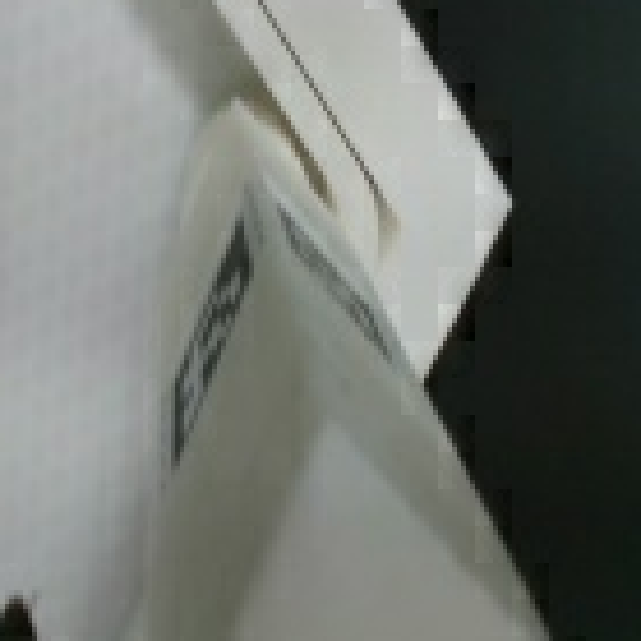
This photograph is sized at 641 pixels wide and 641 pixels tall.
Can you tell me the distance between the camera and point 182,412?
0.110m

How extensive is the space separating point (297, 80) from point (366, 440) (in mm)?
107

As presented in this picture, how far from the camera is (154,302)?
0.657ft

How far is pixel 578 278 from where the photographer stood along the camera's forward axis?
21.9 cm

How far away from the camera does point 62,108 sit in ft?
0.615

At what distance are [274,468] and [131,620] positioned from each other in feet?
0.509

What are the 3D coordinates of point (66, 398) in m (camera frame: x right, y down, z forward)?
(-0.070, 0.012, 0.200)

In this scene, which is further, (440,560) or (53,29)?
(53,29)

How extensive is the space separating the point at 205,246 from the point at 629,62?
0.137 m

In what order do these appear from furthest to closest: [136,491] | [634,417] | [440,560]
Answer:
[634,417]
[136,491]
[440,560]

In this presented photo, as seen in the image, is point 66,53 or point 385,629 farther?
point 66,53

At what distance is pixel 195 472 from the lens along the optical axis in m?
0.092

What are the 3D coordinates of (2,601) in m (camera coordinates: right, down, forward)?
(-0.091, 0.045, 0.206)

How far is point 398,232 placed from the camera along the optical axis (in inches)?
7.02

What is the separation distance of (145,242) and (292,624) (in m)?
0.141

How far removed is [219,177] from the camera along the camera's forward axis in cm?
15.1

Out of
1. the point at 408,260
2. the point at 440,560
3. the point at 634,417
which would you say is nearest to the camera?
the point at 440,560

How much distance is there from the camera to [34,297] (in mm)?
194

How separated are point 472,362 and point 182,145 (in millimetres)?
92

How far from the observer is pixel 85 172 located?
19.1cm

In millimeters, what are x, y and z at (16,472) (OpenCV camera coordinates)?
(-85, 24, 201)

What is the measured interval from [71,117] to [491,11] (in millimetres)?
114

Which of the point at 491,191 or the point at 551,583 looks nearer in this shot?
the point at 491,191
